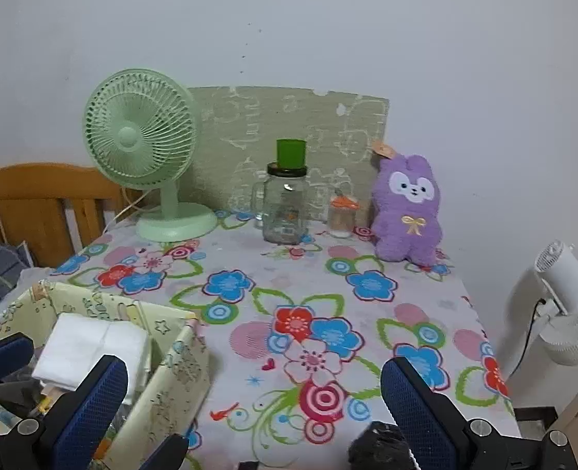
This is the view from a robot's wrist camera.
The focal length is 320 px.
- Give the depth of the spot at (367, 191) relative to the camera. Answer in centimeters. A rough figure will do. Return JSON.
- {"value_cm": 68}
- Looking at this photo, what's the depth of the spot at (231, 74)? Answer in centimeters. A rough figure will do. Return JSON.
- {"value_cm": 61}
- Which is nearer to the camera, would you say: the spot at (239, 311) or the spot at (391, 97)? Return JSON.
- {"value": "spot at (239, 311)"}
- Which sits further from the lens, the spot at (436, 408) or the spot at (308, 309)? Return JSON.
- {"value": "spot at (308, 309)"}
- how far away is the spot at (229, 344) from the camera in this shot
Answer in centimeters. A rough figure will do. Return JSON.
- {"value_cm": 35}
